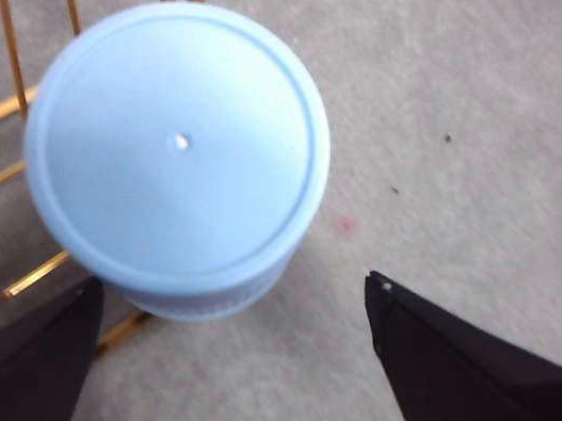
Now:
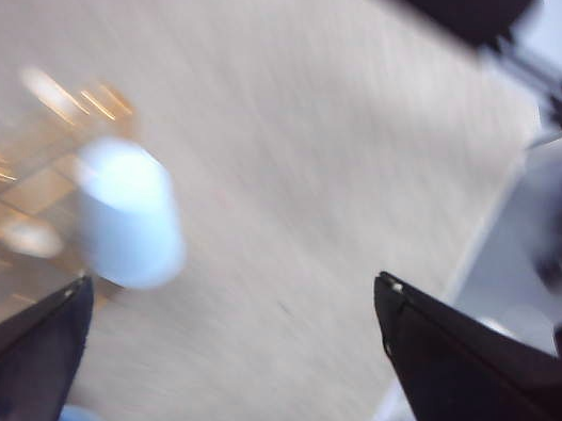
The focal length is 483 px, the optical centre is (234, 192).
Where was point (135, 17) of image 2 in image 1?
out of view
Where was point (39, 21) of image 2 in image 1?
out of view
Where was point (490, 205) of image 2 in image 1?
out of view
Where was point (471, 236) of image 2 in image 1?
out of view
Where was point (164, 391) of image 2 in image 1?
out of view
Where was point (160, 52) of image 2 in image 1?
out of view
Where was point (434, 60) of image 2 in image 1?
out of view
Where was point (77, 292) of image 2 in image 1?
on the gripper
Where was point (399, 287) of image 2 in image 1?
on the gripper
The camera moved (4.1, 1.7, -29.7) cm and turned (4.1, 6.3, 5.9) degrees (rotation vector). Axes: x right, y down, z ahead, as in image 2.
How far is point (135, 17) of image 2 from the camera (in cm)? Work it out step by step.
In image 1: out of view, so can't triangulate
Depth by eye ≈ 68.9 cm
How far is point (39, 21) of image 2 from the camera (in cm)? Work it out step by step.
In image 1: out of view, so can't triangulate
Depth by eye ≈ 65.2 cm
